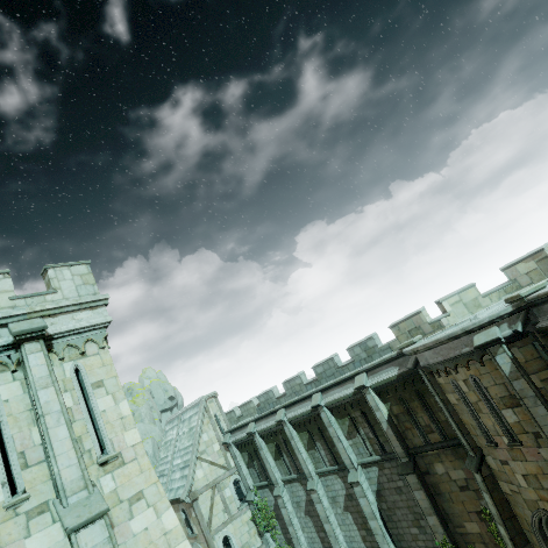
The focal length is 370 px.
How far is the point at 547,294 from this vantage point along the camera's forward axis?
11.2 m

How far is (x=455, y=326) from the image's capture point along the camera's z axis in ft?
59.4

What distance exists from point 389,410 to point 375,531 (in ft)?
22.5

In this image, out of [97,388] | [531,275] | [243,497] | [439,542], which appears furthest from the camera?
[243,497]

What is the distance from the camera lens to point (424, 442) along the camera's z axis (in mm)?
18482

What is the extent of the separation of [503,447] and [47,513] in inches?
571

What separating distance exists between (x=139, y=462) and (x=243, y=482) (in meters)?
22.8

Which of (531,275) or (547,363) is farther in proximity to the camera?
(531,275)

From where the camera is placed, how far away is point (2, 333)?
8498 mm

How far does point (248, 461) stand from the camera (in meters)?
28.5

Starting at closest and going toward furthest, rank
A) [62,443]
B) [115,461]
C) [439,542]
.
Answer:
[62,443] → [115,461] → [439,542]

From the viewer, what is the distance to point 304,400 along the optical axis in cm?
2346

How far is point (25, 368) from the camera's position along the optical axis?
339 inches

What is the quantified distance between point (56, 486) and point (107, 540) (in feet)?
5.39

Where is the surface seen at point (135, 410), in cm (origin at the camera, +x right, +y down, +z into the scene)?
(-1677, 1649, 4310)

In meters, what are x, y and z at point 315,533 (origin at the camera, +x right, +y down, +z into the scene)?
(2.63, 16.96, 23.93)

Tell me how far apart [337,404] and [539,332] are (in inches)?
472

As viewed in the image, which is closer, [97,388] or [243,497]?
[97,388]

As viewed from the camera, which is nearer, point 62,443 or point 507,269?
point 62,443

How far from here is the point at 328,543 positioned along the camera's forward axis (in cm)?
2318

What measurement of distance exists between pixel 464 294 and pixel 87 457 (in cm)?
1996

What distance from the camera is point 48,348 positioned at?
29.7 feet

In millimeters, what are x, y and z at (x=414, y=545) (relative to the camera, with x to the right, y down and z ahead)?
(7069, 13845, 19054)
